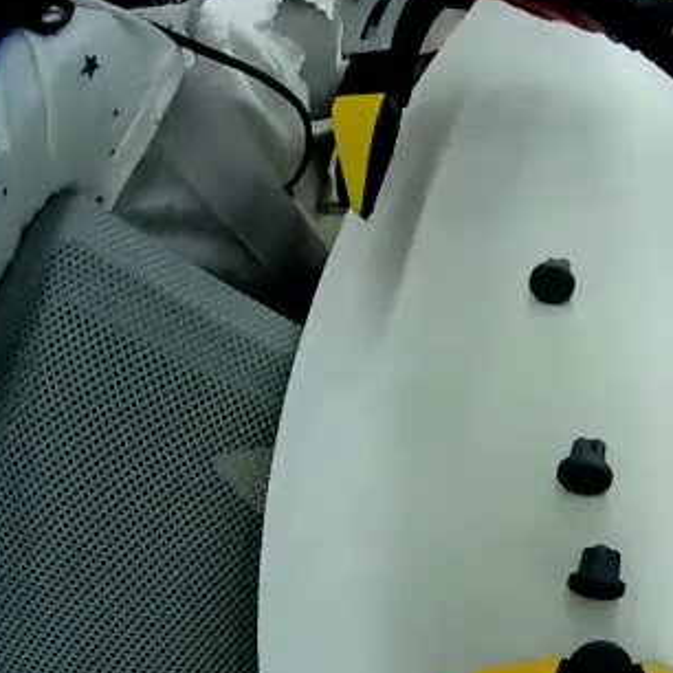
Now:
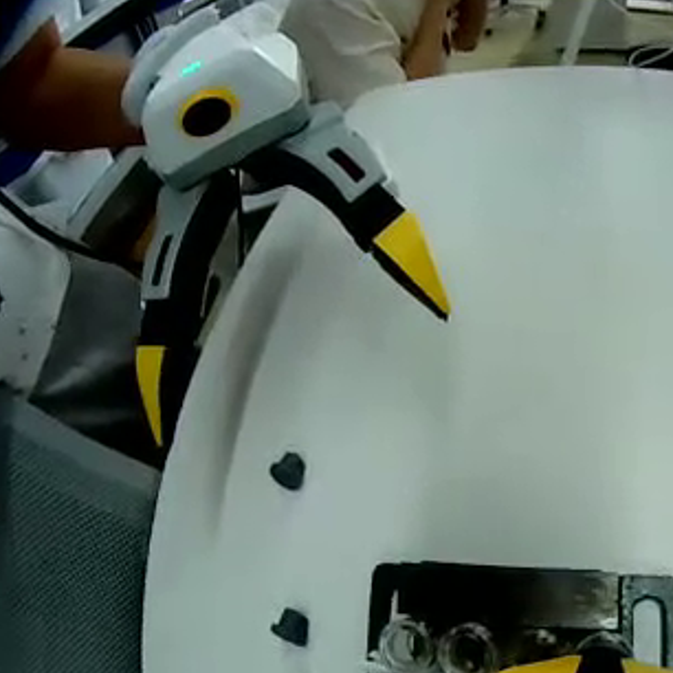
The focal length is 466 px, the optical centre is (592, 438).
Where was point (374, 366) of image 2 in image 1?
[634, 189]
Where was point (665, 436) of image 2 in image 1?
out of view
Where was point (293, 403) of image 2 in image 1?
[530, 222]
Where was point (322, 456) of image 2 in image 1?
[592, 269]
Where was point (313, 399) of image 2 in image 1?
[560, 217]
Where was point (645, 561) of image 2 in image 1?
out of view
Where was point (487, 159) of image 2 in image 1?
hidden
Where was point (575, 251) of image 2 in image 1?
out of view
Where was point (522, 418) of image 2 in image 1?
out of view
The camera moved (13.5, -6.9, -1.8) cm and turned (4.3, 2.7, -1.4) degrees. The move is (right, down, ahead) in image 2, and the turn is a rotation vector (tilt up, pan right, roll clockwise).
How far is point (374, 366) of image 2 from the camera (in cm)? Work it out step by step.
Same point in image 1: (634, 189)
Lens distortion: too large to triangulate
Depth ~ 23.8 cm
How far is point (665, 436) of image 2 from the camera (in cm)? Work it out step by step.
Same point in image 1: out of view, so can't triangulate
Depth ~ 22.5 cm
